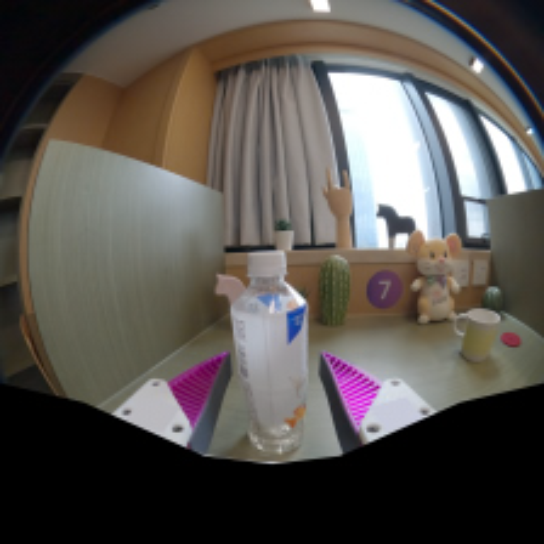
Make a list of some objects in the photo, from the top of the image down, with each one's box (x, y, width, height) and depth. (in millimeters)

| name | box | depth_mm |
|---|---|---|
| grey curtain | [206, 56, 132, 192] | 877 |
| wooden hand model | [323, 170, 29, 78] | 656 |
| black horse figurine | [376, 204, 39, 44] | 597 |
| small potted plant | [274, 219, 20, 31] | 643 |
| mouse plush toy | [406, 231, 55, 92] | 443 |
| clear plastic bottle | [231, 250, 77, 204] | 149 |
| green cactus | [318, 255, 32, 70] | 521 |
| pink animal figurine | [216, 274, 29, 30] | 526 |

